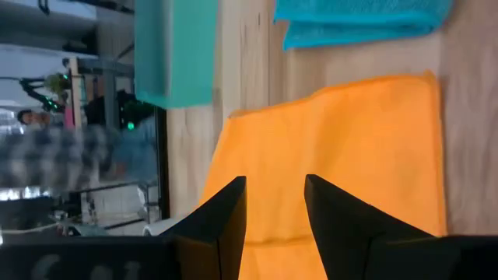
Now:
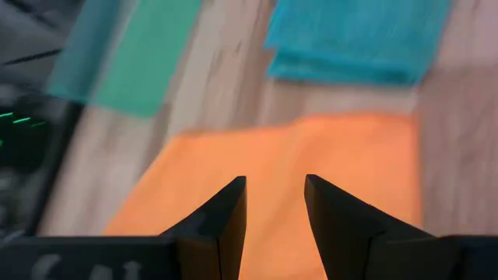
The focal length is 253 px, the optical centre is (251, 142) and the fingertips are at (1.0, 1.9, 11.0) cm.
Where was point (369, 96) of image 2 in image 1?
[386, 53]
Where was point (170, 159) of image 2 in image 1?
[226, 140]
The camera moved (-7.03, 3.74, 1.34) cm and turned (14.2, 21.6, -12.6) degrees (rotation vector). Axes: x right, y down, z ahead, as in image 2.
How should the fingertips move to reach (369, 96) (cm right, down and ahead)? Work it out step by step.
Match in image 1: (386, 53)
Lens distortion: small
Corrected for the turn = (386, 53) rotated by (-14.2, -21.6, 12.6) degrees = (284, 142)
Parallax in x = 284 − 369 = -85 px
Pixels from centre = 284 − 251 = 33 px
Depth = (focal length × move right − pixels from centre × move ahead) ÷ parallax = (253 × (-7.03) − 33 × 1.34) ÷ (-85) = (-1778.59 − 44.22) ÷ (-85) = -1822.81 ÷ (-85) = 21.4 cm
Right of the camera = (x − centre x) × depth ÷ focal length = (369 − 251) × 21.4 ÷ 253 = 10.0 cm
Down from the camera = (y − centre y) × depth ÷ focal length = (96 − 142) × 21.4 ÷ 253 = -3.9 cm
Offset = (right, down, depth) − fingertips = (10.0, -3.9, 21.4) − (1.0, 1.9, 11.0) = (9.0, -5.8, 10.4) cm
Between the fingers? no
